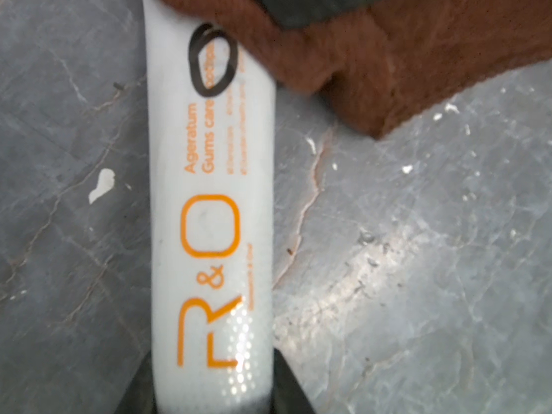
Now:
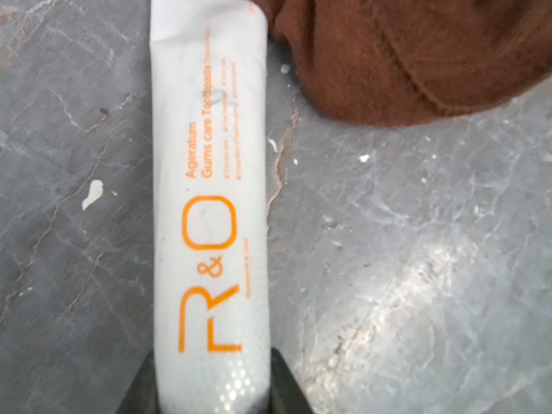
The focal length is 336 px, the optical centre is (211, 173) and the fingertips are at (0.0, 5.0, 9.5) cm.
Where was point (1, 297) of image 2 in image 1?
out of view
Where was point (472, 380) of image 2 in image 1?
[492, 406]
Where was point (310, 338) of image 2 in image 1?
[337, 360]
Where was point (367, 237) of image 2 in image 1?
[403, 254]
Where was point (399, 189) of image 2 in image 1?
[440, 206]
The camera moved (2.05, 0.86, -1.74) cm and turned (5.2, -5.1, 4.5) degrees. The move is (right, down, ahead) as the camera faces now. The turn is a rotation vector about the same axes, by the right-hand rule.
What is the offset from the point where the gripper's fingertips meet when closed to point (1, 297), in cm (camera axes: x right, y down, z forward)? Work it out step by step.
Match in image 1: out of view, so can't triangulate
Depth ≈ 12.2 cm
Right of the camera ≈ -7.7 cm
Down from the camera ≈ 4.2 cm
From the fingertips = (right, down, depth) - fingertips = (-7.7, 4.2, 12.2) - (0.0, 5.0, 9.5) = (-7.7, -0.8, 2.7) cm
Between the fingers? no
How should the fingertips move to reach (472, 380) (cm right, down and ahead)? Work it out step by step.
Match in image 1: (492, 406)
Lens distortion: small
With the camera's turn undone = (492, 406) rotated by (-5.2, 5.1, -4.5) degrees = (594, 450)
Parallax in x = 594 - 472 = 122 px
Pixels from centre = 594 - 211 = 383 px
Depth = (focal length × move right - pixels from centre × move ahead) / parallax = (336 × 2.05 - 383 × (-1.74)) / 122 = (688.8 - (-666.42)) / 122 = 1355.22 / 122 = 11.1 cm
Right of the camera ≈ 8.7 cm
Down from the camera ≈ 6.4 cm
From the fingertips = (right, down, depth) - fingertips = (8.7, 6.4, 11.1) - (0.0, 5.0, 9.5) = (8.7, 1.4, 1.6) cm
Between the fingers? no
